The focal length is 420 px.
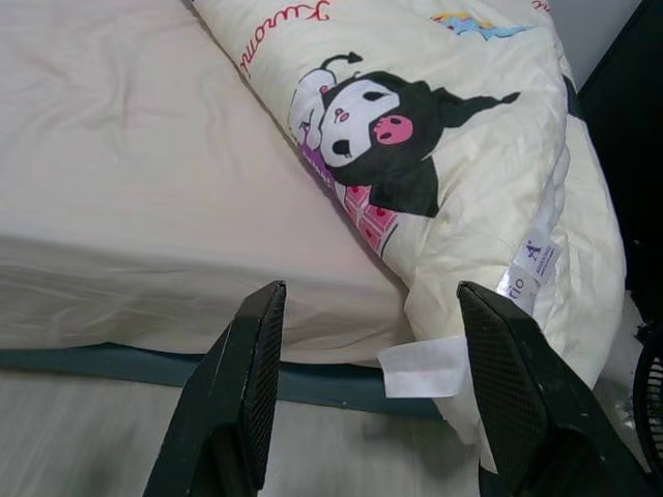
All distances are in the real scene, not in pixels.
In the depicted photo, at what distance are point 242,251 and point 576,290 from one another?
32.3cm

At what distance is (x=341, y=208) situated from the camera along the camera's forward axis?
0.464 metres

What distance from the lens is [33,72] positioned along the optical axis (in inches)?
21.58

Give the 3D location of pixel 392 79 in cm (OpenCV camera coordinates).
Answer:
(5.9, -17.2, 43.4)

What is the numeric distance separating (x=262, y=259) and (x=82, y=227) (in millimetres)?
184

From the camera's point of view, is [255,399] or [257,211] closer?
[255,399]

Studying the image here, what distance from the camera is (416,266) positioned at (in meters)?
0.365

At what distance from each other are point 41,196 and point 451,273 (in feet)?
1.360

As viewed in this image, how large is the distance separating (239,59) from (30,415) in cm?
67.1

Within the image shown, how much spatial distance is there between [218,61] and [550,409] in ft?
2.061

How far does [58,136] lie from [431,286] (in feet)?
1.483

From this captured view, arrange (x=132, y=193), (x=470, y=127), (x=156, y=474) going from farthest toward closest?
(x=132, y=193) > (x=470, y=127) > (x=156, y=474)

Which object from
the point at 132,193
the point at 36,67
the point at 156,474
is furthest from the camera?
the point at 36,67

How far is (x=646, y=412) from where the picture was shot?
1.652ft

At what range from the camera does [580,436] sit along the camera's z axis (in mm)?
65

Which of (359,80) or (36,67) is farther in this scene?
(36,67)

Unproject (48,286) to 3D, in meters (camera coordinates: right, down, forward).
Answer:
(-0.305, 0.043, 0.445)

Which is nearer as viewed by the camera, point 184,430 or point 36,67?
point 184,430

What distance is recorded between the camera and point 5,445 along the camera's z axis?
0.674 meters

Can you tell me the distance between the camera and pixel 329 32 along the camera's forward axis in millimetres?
480

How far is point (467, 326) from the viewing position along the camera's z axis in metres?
0.110

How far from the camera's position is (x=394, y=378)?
34.6cm

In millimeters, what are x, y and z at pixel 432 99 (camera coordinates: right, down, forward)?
(98, -146, 422)
